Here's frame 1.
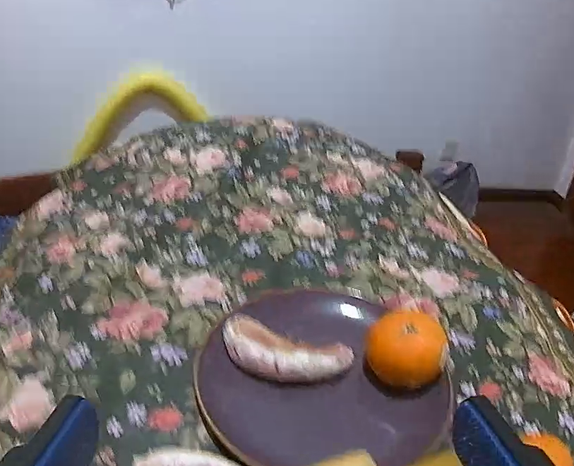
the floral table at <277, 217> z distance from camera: 53.6 cm
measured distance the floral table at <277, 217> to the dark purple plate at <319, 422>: 29.6 cm
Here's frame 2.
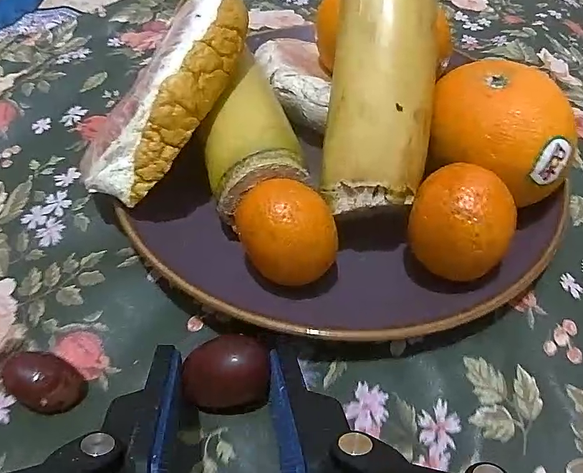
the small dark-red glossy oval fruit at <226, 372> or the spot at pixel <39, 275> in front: The small dark-red glossy oval fruit at <226, 372>
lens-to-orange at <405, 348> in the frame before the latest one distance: 29.7 cm
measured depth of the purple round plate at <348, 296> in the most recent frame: 13.9 cm
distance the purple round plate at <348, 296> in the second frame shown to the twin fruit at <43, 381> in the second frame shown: 9.7 cm
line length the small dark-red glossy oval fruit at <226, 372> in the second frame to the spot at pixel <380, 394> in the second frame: 4.5 cm
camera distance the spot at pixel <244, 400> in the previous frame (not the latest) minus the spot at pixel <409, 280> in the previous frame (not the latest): -16.0 cm
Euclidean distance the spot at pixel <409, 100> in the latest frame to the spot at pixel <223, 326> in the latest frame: 9.6 cm
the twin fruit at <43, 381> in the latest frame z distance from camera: 11.1 cm
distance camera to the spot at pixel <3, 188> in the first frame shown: 79.2 cm
